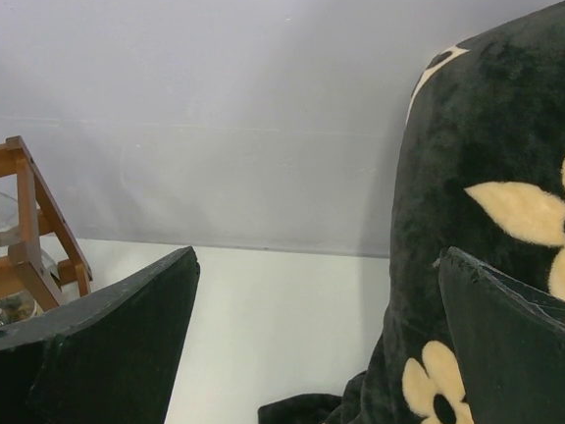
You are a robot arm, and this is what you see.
### What distance is the spot at (167, 276) from the camera at? Reply in plain English.
The depth of the spot at (167, 276) is 4.8 in.

### what depth is the spot at (330, 388) at
Reply in plain English.
The depth at the spot at (330, 388) is 22.7 in.

### Depth-wise, how much farther is the spot at (127, 258) than the spot at (41, 48)? Reply in plain English.
Relative to the camera, the spot at (127, 258) is deeper than the spot at (41, 48) by 7.1 in.

### I'm trying to tell which is farther from the camera, the spot at (456, 287) or the spot at (539, 55). Reply in plain English.
Comparing the spot at (456, 287) with the spot at (539, 55), the object at greater depth is the spot at (539, 55).

